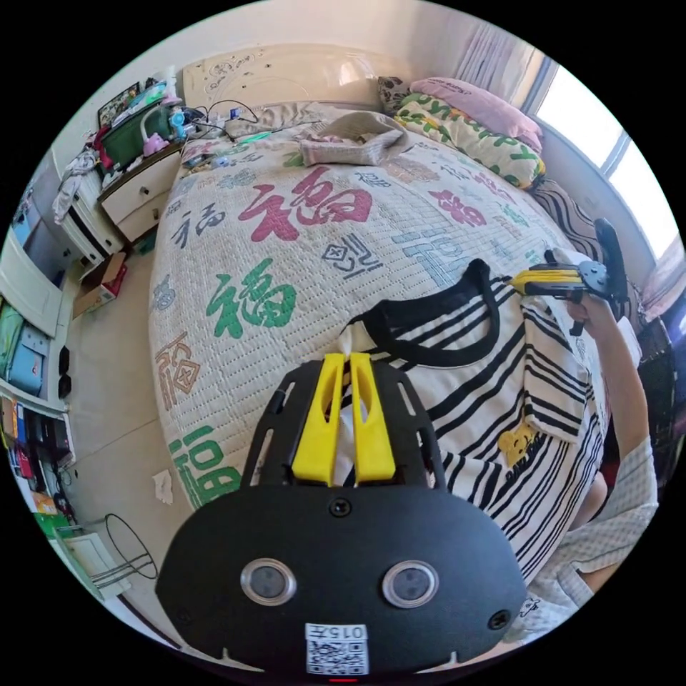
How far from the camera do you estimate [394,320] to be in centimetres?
23.6

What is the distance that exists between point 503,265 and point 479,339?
0.725ft

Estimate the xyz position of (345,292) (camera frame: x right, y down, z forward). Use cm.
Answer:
(-0.2, -7.1, 24.5)

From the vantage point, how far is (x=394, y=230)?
0.954ft

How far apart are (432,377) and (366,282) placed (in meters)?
0.14

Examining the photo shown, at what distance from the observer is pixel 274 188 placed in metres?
0.32

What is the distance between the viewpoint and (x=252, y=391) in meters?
0.20

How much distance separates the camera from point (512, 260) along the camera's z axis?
0.33 m

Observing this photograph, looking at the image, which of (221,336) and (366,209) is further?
(366,209)

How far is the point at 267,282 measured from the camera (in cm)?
24.5

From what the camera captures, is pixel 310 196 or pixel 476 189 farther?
pixel 476 189

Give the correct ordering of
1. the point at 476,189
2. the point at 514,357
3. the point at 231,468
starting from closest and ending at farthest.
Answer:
the point at 231,468 → the point at 514,357 → the point at 476,189

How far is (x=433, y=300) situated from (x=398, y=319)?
2.51 inches

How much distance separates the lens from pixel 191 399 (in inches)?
7.44

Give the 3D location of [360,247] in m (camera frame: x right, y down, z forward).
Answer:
(0.020, -0.149, 0.270)

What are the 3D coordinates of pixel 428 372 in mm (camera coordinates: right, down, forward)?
(96, 27, 224)

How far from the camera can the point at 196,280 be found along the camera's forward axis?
0.792 ft

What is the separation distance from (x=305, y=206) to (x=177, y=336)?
0.30 metres

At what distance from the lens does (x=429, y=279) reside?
0.870ft

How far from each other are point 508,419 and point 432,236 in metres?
0.32

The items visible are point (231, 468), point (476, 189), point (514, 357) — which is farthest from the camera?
point (476, 189)

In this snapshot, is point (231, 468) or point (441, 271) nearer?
point (231, 468)

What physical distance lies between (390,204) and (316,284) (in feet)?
0.78
